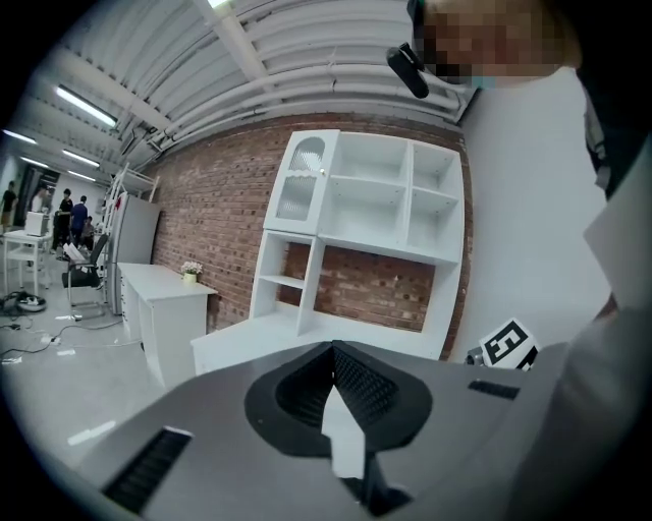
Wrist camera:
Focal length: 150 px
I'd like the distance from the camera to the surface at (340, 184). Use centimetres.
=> approx. 77.2 centimetres
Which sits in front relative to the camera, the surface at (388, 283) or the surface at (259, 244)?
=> the surface at (388, 283)
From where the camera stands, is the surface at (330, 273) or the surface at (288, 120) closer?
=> the surface at (330, 273)
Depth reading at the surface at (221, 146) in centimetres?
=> approx. 130.6 centimetres
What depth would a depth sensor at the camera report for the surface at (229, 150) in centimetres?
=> approx. 126.9 centimetres
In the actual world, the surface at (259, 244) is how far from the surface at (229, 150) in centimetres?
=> approx. 119.8 centimetres
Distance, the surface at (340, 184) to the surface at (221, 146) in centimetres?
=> approx. 166.1 centimetres
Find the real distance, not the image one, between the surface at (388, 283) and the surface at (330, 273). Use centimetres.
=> approx. 38.0 centimetres
